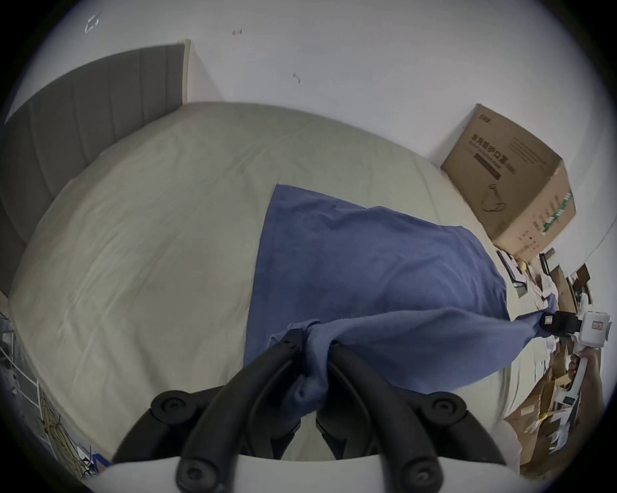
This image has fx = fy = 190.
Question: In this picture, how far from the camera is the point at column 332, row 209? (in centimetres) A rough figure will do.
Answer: 32 centimetres.

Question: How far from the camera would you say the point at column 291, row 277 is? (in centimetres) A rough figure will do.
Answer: 23 centimetres.

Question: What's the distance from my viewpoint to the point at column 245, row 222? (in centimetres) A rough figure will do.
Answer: 27 centimetres.

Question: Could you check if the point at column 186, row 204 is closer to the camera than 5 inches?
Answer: No.

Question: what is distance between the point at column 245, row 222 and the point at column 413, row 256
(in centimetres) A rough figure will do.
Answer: 29 centimetres.

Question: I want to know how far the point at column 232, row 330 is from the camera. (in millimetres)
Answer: 176 millimetres.

